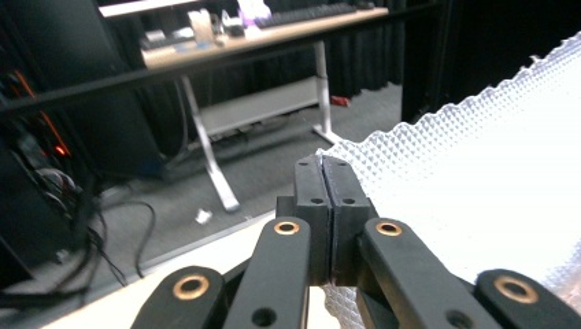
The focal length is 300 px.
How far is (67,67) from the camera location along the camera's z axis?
1.319 metres

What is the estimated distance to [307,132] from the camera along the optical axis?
198.1cm

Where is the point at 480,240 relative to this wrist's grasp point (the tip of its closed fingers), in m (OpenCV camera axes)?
(0.102, 0.037, 0.060)

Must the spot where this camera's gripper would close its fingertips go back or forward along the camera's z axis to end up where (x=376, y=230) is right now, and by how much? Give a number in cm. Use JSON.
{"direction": "back", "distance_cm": 4.5}

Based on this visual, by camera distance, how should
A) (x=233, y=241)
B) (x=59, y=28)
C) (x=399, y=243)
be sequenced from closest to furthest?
1. (x=399, y=243)
2. (x=233, y=241)
3. (x=59, y=28)

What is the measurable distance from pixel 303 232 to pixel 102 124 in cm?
164.9

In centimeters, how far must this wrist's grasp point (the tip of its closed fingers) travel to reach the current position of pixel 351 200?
3.3

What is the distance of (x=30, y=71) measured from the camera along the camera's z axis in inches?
55.78

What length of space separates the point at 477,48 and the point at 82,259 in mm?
1862

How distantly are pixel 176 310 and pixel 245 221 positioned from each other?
1.343m

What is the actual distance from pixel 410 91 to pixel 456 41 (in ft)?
0.884

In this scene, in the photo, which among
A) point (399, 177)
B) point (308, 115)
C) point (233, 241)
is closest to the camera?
point (399, 177)

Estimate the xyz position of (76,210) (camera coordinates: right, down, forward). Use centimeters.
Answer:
(-100.5, 21.3, 138.1)

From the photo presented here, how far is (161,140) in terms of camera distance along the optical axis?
5.957ft

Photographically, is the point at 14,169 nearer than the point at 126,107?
Yes

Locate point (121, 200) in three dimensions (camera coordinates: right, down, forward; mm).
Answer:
(-927, 197, 1618)

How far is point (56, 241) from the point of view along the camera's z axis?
1.188 m

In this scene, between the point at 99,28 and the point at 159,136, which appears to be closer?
the point at 99,28

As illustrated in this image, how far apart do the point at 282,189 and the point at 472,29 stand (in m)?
1.079

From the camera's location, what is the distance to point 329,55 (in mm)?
2119

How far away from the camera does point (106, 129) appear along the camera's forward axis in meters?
1.434

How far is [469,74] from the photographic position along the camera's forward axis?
1267 millimetres

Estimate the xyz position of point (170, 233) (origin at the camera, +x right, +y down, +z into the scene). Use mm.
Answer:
(-549, 314, 1354)

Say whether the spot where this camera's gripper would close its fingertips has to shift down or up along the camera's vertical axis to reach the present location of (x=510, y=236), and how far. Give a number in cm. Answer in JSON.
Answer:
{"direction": "down", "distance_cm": 3.5}

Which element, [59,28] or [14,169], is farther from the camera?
[59,28]

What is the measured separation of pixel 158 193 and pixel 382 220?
1.733 m

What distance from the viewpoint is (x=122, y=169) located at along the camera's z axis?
5.136 ft
